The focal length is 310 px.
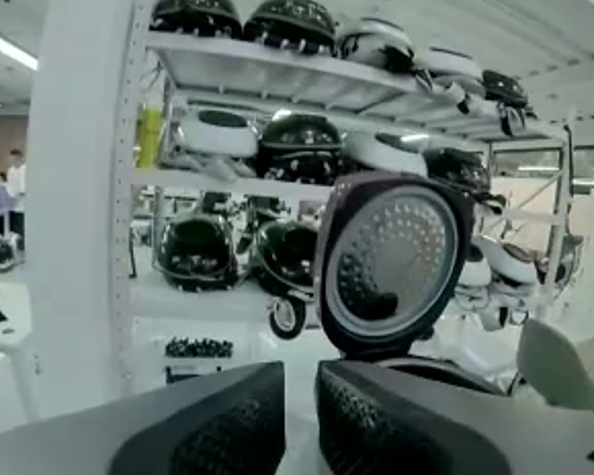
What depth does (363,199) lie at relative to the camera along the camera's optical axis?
1.265 ft

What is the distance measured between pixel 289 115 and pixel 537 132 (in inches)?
45.66

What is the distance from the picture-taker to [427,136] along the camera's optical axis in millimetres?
1751

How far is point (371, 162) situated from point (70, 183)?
969 millimetres

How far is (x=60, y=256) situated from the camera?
2.490 ft

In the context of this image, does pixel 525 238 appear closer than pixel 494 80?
No

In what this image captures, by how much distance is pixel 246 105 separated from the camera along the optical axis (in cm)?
148.8

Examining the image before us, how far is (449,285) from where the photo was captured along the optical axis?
495 millimetres

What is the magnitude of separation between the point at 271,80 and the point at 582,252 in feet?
15.674

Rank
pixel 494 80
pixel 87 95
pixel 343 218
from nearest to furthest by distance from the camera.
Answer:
pixel 343 218 < pixel 87 95 < pixel 494 80

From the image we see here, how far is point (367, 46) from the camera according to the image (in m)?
0.960

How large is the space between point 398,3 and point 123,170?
217.5 cm

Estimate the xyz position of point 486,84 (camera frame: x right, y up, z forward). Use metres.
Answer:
(0.880, 0.697, 1.202)

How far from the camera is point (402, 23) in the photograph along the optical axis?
194.5cm

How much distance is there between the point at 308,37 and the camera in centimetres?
85.7

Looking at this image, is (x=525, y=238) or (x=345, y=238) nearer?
(x=345, y=238)

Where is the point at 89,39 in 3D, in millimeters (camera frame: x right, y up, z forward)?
(-569, 532, 653)

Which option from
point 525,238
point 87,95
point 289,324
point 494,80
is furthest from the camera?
point 525,238

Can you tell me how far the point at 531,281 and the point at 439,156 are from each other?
33.09 inches

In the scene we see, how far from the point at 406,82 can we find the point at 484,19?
1851mm

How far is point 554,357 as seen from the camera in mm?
897

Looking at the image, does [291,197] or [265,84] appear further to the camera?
[265,84]

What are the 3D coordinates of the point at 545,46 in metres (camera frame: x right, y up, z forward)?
(2.226, 1.671, 2.015)
